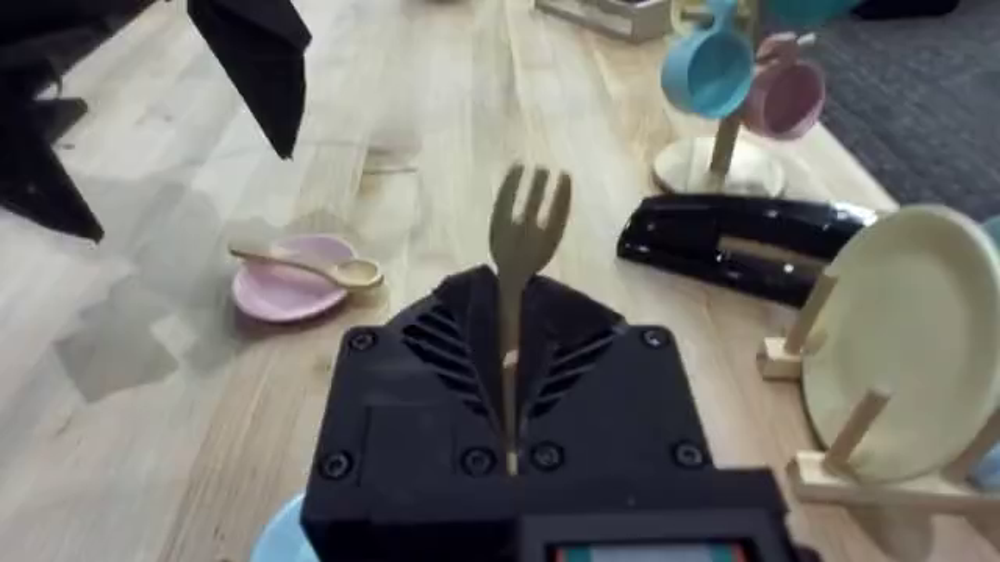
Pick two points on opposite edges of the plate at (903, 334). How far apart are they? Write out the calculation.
True size: about 11.0 cm
Edge pixels: (901, 211), (901, 480)
Size in pixels = 480 - 211 = 269 px
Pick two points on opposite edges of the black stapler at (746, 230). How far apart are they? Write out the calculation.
True size: about 5.9 cm
Edge pixels: (743, 290), (749, 196)
Size in pixels = sqrt((749 - 743)^2 + (290 - 196)^2) = 94 px
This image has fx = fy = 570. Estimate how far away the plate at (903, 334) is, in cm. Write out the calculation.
Distance = focal length * true size / size in pixels = 570 * 11.0 / 269 = 23.3 cm
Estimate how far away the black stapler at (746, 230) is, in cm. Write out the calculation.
Distance = focal length * true size / size in pixels = 570 * 5.9 / 94 = 35.8 cm
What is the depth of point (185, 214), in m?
0.431
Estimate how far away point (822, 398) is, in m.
0.279
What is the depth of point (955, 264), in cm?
21.7
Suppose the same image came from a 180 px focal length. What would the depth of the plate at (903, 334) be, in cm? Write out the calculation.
Distance = focal length * true size / size in pixels = 180 * 11.0 / 269 = 7.4 cm
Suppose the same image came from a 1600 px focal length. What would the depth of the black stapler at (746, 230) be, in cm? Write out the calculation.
Distance = focal length * true size / size in pixels = 1600 * 5.9 / 94 = 100.4 cm
